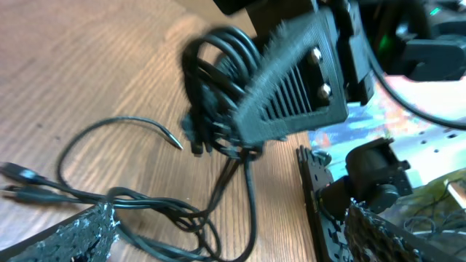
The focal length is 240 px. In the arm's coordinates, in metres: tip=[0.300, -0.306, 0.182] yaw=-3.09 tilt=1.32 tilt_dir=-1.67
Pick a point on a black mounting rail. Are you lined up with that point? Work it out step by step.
Black mounting rail: pixel (317, 196)
Going straight down, the gripper lands: below the picture
Error right in the picture: about 0.275 m
Error up in the picture: about 0.186 m
Picture right, in the arm's axes = (cos(yaw), sin(yaw)) = (cos(-3.09), sin(-3.09)) = (-0.999, -0.052)
Picture up, in the arm's axes = (-sin(yaw), cos(yaw)) = (0.052, -0.999)
Move = error right * picture right + error up * picture up = 0.275 * (-0.999, -0.052) + 0.186 * (0.052, -0.999) = (-0.265, -0.200) m
New position = tip + move = (0.300, -0.306) + (-0.265, -0.200) = (0.035, -0.506) m
Distance to move = sqrt((-0.265)^2 + (-0.200)^2) = 0.332 m
Lined up (within 0.02 m)? 0.332 >= 0.02, so no
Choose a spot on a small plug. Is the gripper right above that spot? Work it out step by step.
Small plug: pixel (175, 140)
Going straight down, the gripper lands: below the picture
Error right in the picture: about 0.009 m
Error up in the picture: about 0.211 m
Picture right, in the arm's axes = (cos(yaw), sin(yaw)) = (cos(-3.09), sin(-3.09)) = (-0.999, -0.052)
Picture up, in the arm's axes = (-sin(yaw), cos(yaw)) = (0.052, -0.999)
Move = error right * picture right + error up * picture up = 0.009 * (-0.999, -0.052) + 0.211 * (0.052, -0.999) = (0.002, -0.211) m
New position = tip + move = (0.300, -0.306) + (0.002, -0.211) = (0.302, -0.517) m
Distance to move = sqrt(0.002^2 + (-0.211)^2) = 0.211 m
Lined up (within 0.02 m)? 0.211 >= 0.02, so no
